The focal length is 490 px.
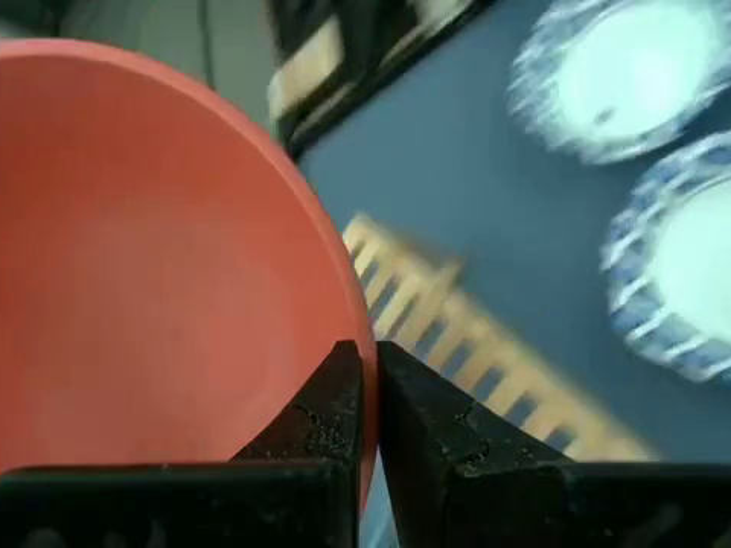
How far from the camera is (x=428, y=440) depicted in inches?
2.62

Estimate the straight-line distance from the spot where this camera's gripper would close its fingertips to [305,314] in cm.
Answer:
2.4

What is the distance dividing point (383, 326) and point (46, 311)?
0.942ft

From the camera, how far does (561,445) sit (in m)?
0.292

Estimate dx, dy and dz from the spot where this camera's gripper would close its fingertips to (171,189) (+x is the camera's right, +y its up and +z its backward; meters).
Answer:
(-0.051, 0.042, -0.014)

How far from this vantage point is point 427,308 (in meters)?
0.377

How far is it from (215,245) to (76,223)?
0.130ft

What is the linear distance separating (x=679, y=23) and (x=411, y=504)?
51.3cm

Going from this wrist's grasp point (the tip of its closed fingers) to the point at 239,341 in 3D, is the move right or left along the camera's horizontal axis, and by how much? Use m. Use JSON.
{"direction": "left", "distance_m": 0.036}

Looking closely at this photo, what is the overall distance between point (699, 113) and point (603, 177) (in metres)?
0.083

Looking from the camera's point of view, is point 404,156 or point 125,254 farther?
point 404,156

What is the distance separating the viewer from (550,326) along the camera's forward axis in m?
0.484

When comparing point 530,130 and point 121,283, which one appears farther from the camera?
point 530,130

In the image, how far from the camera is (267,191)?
0.375 feet

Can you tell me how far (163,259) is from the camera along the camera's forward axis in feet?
0.438

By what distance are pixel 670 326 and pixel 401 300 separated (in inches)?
8.13

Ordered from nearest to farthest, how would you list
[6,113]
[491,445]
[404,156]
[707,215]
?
[491,445] < [6,113] < [707,215] < [404,156]

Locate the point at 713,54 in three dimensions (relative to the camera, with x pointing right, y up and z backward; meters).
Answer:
(0.279, 0.177, -0.420)

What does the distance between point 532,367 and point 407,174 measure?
36.3 cm

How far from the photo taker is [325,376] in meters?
0.085

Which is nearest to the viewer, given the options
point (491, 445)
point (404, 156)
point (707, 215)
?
point (491, 445)

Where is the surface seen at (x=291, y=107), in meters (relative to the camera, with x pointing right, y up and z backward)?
(-0.118, 0.264, -0.775)

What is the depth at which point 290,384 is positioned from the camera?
0.130 metres

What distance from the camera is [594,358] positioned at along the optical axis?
0.454 metres

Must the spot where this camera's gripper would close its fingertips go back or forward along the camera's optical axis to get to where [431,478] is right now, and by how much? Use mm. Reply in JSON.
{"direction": "back", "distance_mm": 44}

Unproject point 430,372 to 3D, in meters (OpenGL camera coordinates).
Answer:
(0.011, -0.017, -0.089)

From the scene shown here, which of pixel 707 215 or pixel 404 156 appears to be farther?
pixel 404 156
